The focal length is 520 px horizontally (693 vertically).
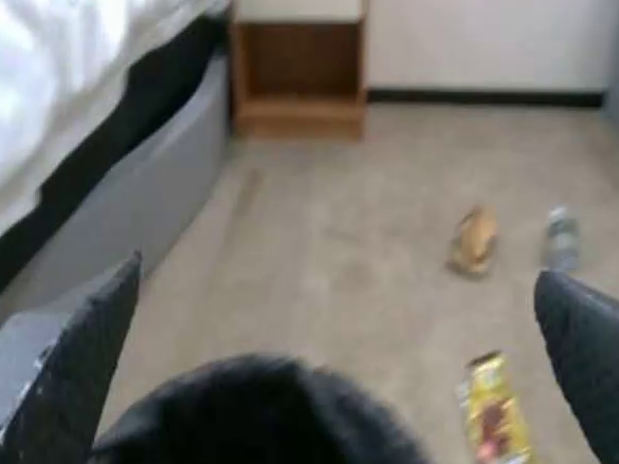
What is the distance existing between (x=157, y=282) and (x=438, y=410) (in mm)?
592

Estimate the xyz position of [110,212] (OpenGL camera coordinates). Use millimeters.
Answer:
(-359, 25, -929)

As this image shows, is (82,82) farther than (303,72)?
No

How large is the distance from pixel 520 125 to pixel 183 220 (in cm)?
115.1

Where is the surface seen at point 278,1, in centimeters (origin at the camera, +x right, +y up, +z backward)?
(-8.6, 49.3, -151.4)

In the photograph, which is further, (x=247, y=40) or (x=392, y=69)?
(x=392, y=69)

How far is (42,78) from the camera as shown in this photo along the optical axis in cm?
64.7

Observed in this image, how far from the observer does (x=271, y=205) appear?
1303 mm

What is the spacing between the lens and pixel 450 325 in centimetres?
94.4

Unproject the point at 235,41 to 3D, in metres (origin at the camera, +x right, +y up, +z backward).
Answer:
(-0.219, 0.424, -1.569)

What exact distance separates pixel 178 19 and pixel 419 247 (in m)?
0.662

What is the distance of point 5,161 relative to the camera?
0.576 meters

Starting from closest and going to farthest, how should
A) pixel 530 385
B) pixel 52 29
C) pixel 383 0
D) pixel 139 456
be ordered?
pixel 139 456 → pixel 52 29 → pixel 530 385 → pixel 383 0

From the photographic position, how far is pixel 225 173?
4.740ft

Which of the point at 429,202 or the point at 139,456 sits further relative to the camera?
the point at 429,202

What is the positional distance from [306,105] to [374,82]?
332 millimetres

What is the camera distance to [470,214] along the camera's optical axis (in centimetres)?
116.5

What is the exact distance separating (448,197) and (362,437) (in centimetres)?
101.9

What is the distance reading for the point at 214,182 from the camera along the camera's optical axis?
1353mm

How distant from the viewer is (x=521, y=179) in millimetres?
1412

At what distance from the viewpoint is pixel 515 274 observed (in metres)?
1.069

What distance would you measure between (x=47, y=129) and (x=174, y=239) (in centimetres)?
51.4

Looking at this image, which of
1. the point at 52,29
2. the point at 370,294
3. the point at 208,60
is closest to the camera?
the point at 52,29
